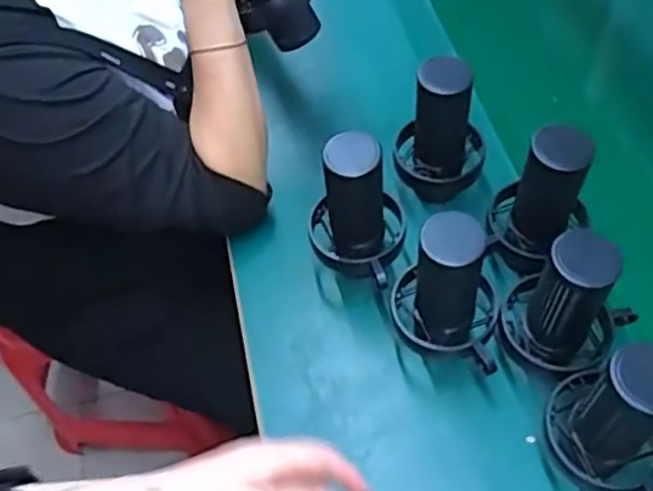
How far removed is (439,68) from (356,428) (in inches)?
14.28

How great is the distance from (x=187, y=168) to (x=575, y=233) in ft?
1.261

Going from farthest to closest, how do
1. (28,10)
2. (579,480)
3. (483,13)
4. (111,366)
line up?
(483,13) > (111,366) > (28,10) > (579,480)

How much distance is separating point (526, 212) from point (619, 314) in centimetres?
12.7

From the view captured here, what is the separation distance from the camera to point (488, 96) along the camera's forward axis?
150.5 centimetres

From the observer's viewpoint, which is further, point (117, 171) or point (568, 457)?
point (117, 171)

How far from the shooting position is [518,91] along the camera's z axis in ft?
4.877

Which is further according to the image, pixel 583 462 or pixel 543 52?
pixel 543 52

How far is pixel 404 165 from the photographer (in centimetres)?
74.2

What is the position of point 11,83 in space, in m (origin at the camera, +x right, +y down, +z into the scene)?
(-0.278, -0.143, 0.598)

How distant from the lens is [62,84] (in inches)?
24.27

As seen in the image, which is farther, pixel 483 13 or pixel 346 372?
pixel 483 13

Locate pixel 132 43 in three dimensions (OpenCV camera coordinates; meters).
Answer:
(-0.207, -0.217, 0.725)

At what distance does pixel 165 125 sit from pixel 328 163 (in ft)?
0.635

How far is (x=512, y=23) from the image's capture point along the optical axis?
142.5 centimetres

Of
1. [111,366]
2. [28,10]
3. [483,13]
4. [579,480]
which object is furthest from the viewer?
[483,13]

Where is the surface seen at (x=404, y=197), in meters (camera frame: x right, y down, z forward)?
(0.088, -0.054, 0.759)

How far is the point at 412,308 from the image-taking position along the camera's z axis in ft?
2.129

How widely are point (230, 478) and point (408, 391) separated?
0.318 metres

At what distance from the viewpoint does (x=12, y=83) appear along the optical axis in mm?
598

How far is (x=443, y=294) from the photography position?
0.632m

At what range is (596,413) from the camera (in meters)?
0.539

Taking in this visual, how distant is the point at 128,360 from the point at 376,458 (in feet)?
1.310
